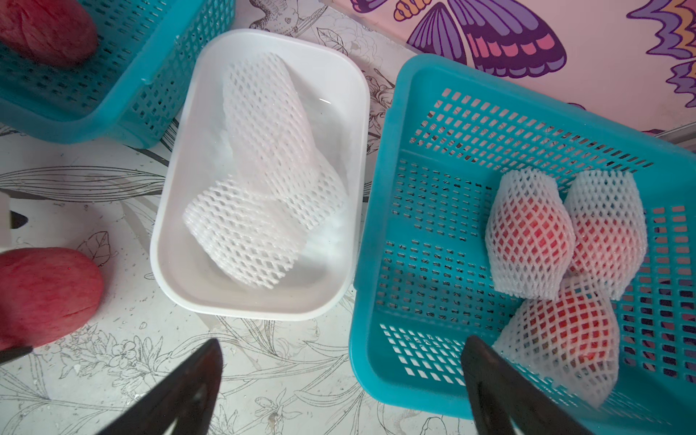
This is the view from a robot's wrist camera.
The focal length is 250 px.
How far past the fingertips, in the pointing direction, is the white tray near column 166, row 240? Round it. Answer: 10 cm forward.
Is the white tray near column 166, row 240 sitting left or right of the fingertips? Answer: I'd say left.
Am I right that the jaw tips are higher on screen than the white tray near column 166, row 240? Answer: No.
